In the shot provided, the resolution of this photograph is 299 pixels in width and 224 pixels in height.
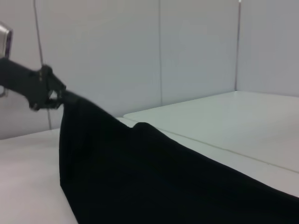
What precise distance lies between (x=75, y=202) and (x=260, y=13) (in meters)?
1.003

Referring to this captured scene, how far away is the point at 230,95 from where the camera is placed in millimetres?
1149

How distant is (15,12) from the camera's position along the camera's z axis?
687 mm

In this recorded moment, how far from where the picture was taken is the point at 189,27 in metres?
1.020

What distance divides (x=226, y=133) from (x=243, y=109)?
261 millimetres

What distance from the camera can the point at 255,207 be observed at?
0.357 m

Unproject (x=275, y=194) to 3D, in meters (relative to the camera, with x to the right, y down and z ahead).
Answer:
(0.161, 0.108, 0.375)

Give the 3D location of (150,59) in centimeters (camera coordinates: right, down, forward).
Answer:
(-0.6, -17.8, 94.7)

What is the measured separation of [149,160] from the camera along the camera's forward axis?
50.8 cm

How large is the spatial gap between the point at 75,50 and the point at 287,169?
1.983ft

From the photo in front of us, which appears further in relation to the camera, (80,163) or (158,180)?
(80,163)

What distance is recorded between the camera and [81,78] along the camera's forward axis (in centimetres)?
81.6

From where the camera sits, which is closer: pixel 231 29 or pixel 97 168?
pixel 97 168

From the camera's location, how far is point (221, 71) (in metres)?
1.167

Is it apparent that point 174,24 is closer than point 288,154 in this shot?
No

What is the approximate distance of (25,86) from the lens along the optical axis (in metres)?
0.577

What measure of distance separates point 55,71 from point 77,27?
135 millimetres

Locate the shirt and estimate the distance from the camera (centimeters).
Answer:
(154, 177), 44.3 centimeters
